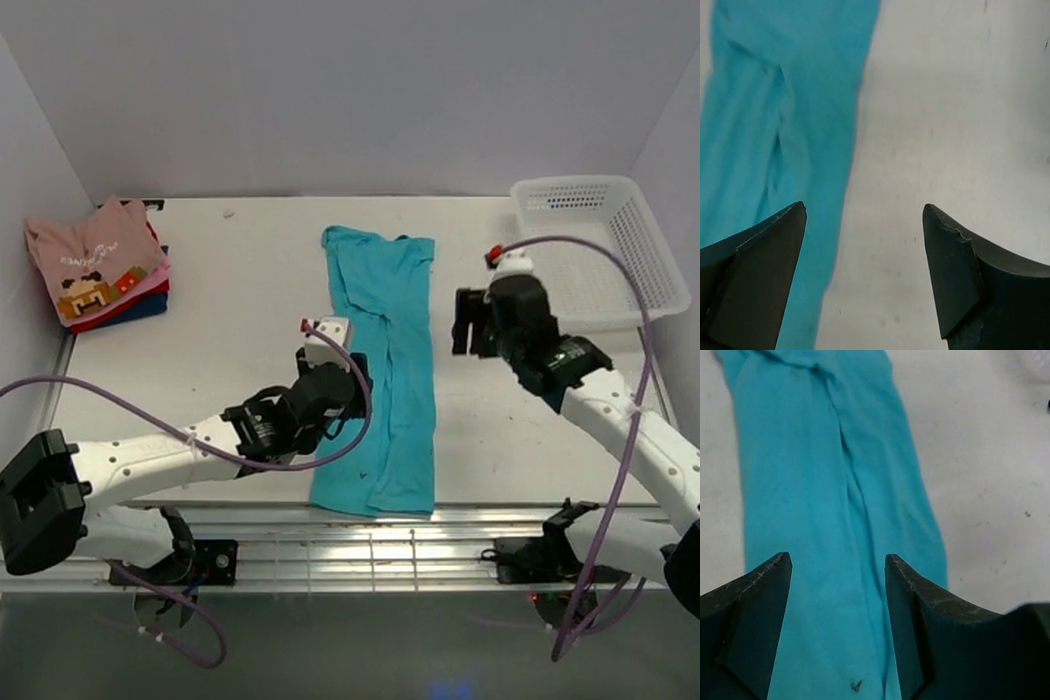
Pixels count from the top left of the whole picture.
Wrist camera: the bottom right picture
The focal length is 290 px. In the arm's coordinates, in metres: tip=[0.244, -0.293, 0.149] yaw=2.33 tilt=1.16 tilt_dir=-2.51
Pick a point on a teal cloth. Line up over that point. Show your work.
Teal cloth: at (823, 497)
Going straight down, the gripper lands at: (804, 579)
Error right in the picture ≈ 0.017 m
Error up in the picture ≈ 0.083 m
Picture right, in the arm's axes = (cos(yaw), sin(yaw)) = (cos(2.33), sin(2.33)) = (-0.688, 0.725)
Picture up, in the arm's axes = (-sin(yaw), cos(yaw)) = (-0.725, -0.688)
Move = error right × picture right + error up × picture up = 0.017 × (-0.688, 0.725) + 0.083 × (-0.725, -0.688) = (-0.072, -0.045) m
Target = tip + move = (0.244, -0.293) + (-0.072, -0.045) = (0.172, -0.338) m
Distance to move = √((-0.072)² + (-0.045)²) = 0.085 m
Lined up to begin with (within 0.02 m)? 0.085 ≥ 0.02, so no
